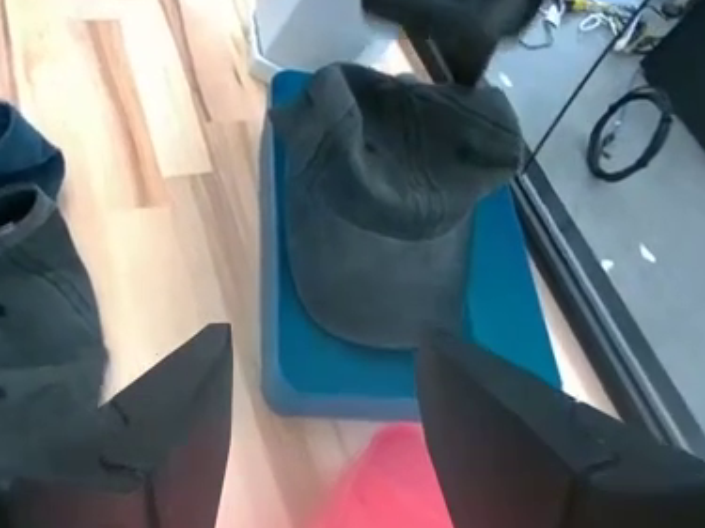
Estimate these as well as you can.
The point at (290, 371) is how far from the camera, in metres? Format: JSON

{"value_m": 0.403}

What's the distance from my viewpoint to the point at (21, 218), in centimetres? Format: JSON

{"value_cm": 31.9}

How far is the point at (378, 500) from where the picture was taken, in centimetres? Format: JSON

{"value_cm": 38.9}

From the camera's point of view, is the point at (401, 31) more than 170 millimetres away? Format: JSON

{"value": true}

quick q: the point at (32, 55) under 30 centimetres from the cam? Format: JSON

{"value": false}

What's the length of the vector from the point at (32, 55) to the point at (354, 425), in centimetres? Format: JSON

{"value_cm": 38.3}

